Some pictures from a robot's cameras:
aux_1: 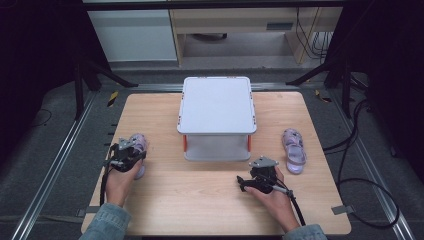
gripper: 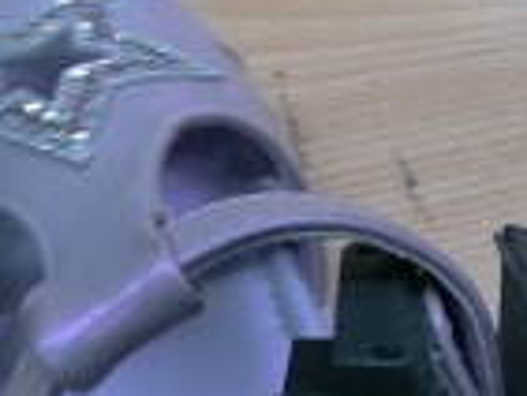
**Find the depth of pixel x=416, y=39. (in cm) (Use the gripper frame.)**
19.2

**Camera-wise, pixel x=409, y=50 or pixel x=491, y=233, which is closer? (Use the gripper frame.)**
pixel x=491, y=233

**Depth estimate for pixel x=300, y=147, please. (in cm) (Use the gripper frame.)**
17.9

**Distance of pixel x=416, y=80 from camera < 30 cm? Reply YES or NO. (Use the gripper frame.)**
YES

